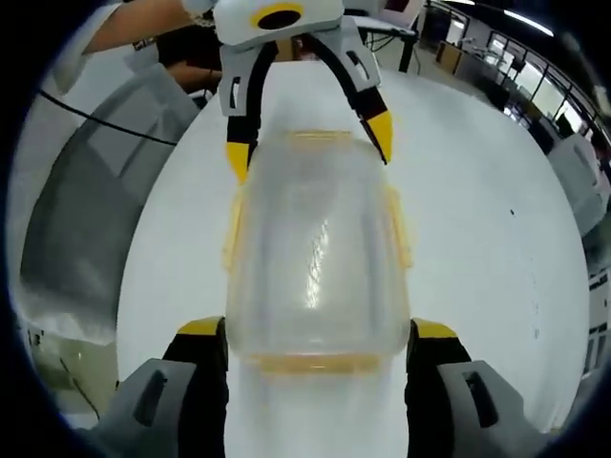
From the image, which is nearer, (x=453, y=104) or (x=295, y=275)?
(x=295, y=275)

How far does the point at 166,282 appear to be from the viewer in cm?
17.6

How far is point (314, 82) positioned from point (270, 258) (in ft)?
1.38

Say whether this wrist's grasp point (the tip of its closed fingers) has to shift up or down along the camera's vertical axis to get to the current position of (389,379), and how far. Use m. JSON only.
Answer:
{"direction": "down", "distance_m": 0.079}

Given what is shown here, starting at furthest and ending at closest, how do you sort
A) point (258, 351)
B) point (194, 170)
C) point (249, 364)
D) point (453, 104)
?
point (453, 104), point (194, 170), point (249, 364), point (258, 351)

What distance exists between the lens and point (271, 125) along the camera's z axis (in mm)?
279

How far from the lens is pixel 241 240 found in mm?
123

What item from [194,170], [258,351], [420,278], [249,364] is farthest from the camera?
[194,170]

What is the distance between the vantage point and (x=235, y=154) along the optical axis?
15.3cm

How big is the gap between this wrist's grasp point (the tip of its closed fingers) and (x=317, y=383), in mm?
79

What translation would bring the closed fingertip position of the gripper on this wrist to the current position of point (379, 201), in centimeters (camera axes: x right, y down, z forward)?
(3.4, -7.7, 0.6)

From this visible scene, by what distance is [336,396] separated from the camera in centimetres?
13.5

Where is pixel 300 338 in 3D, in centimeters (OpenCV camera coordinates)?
(-0.7, 5.7, 9.8)

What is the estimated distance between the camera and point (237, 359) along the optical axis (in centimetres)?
14.9

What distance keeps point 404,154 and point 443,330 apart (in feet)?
0.81

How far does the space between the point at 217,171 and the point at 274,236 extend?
178mm

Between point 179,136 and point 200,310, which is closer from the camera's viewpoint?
point 200,310

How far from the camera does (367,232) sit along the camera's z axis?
12.3 cm

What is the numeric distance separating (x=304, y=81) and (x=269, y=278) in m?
0.44

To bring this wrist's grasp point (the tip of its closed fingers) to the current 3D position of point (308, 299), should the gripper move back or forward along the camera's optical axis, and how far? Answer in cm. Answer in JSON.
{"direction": "back", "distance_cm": 2.0}

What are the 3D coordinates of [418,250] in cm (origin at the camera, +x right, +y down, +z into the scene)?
(11.1, 1.9, 19.2)

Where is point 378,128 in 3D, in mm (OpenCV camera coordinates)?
(51, -82, 138)

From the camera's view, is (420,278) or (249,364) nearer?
(249,364)

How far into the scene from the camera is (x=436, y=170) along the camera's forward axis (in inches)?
9.55

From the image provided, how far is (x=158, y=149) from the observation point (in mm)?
254

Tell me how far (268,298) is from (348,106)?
1.114ft

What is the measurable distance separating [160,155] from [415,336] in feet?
1.33
